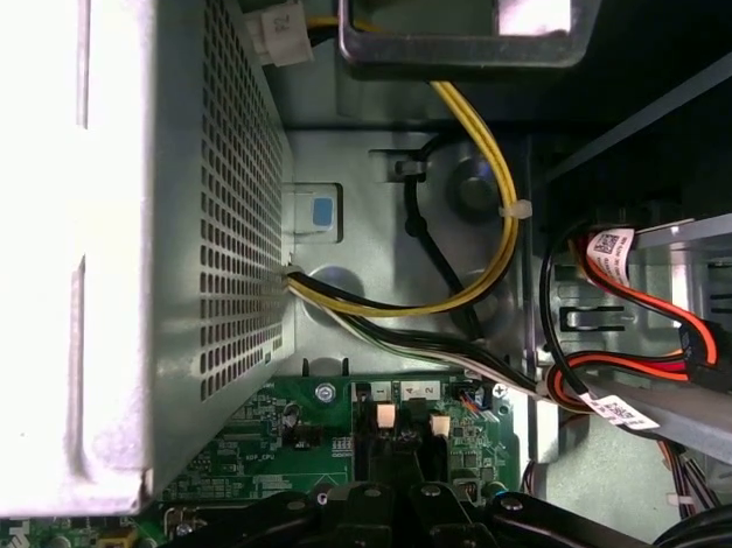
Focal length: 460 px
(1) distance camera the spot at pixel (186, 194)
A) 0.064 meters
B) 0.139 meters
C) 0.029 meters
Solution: A
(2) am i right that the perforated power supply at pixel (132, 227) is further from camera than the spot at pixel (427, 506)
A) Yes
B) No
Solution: B
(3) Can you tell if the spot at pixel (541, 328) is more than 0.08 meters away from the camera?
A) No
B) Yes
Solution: B
